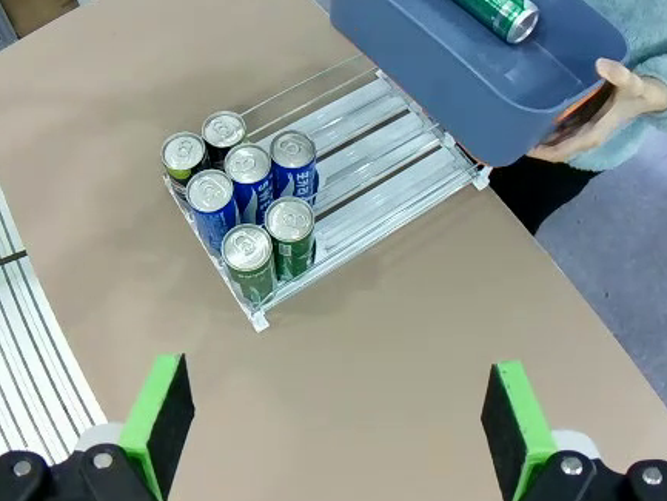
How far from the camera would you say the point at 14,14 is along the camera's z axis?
1.694 meters

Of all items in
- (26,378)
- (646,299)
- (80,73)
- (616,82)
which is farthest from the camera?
(646,299)

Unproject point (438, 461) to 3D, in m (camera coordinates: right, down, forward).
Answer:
(0.124, 0.251, 0.619)

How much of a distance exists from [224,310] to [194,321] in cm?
3.9

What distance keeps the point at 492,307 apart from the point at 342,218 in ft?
0.745

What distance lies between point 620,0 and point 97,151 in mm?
721

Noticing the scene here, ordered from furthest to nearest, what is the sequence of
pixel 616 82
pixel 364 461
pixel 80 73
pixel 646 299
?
1. pixel 646 299
2. pixel 80 73
3. pixel 364 461
4. pixel 616 82

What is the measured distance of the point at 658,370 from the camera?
1600 millimetres

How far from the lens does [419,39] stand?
1.553 ft

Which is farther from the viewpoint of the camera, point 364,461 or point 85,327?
point 85,327

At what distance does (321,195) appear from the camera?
738 millimetres

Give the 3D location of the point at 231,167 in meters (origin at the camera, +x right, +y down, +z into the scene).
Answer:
(-0.111, -0.090, 0.591)

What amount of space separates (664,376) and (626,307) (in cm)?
27.9

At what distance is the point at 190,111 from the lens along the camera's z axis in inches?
30.89

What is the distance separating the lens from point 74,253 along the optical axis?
694mm

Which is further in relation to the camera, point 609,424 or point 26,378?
point 26,378

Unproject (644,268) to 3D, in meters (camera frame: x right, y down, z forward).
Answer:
(1.083, 0.077, 1.721)

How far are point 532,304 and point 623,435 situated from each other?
0.722 ft

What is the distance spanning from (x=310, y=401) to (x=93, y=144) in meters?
0.484

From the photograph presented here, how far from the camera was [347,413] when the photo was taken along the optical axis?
25.03 inches

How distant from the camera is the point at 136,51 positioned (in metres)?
0.825

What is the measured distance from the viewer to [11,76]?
31.53 inches

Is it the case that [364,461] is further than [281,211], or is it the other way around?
[364,461]
